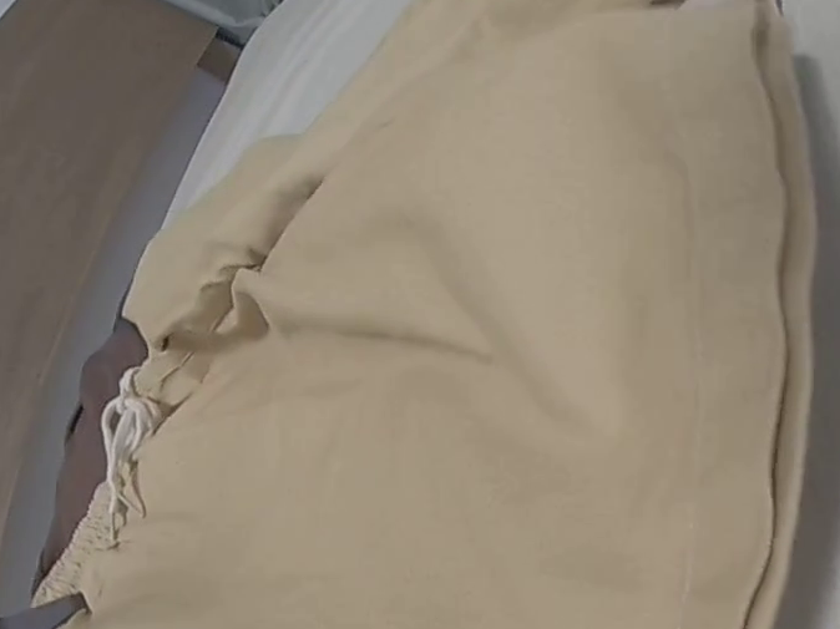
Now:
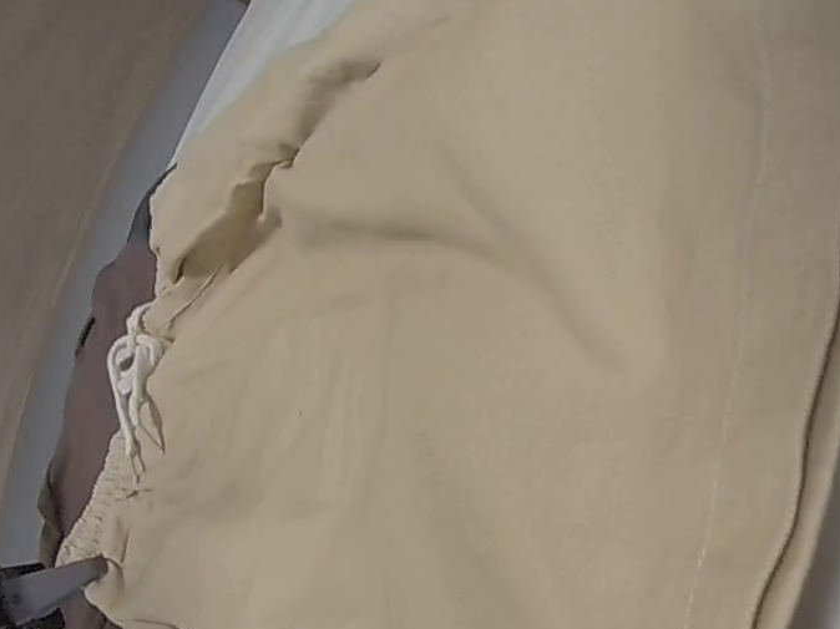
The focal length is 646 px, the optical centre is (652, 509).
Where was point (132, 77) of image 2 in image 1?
[116, 159]
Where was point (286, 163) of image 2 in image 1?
[253, 266]
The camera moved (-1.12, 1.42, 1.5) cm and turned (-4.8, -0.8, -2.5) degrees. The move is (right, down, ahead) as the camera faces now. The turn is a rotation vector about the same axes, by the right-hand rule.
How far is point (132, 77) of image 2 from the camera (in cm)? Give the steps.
Same point in image 1: (116, 159)
Lens distortion: too large to triangulate
Depth ≈ 77.8 cm
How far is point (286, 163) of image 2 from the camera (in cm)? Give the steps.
Same point in image 1: (253, 266)
Lens distortion: too large to triangulate
Depth ≈ 22.9 cm
